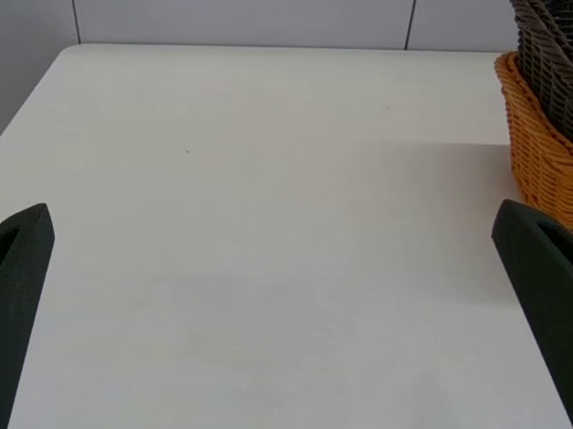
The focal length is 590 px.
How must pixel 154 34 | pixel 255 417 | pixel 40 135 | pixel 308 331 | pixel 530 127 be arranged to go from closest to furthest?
1. pixel 255 417
2. pixel 308 331
3. pixel 530 127
4. pixel 40 135
5. pixel 154 34

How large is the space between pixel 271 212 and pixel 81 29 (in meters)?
0.394

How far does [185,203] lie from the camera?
1.527 feet

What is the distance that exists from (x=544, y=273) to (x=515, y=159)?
0.411 metres

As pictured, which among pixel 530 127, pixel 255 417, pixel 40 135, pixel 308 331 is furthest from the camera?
pixel 40 135

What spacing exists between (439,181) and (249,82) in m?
0.240

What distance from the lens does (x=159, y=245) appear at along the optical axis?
42.4 centimetres

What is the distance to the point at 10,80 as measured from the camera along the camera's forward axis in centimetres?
73.3

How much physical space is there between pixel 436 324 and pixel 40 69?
587 mm

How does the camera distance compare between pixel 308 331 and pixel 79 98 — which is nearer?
pixel 308 331

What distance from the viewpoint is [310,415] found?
323 millimetres

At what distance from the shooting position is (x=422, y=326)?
1.263 ft

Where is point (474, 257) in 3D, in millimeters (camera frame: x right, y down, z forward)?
(137, 32, 444)

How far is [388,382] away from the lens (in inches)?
13.62

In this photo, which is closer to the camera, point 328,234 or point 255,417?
point 255,417

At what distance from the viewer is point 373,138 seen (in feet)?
1.868

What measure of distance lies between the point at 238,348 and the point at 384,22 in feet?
1.624

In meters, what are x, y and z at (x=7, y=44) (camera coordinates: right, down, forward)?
(-0.341, -0.208, 0.702)

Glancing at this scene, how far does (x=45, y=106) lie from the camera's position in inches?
22.45

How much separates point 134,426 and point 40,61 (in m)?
0.562

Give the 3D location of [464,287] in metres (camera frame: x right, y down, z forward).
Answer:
(0.123, 0.051, 0.417)

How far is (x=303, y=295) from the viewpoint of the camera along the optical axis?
1.301 ft

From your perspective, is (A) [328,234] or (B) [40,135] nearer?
(A) [328,234]
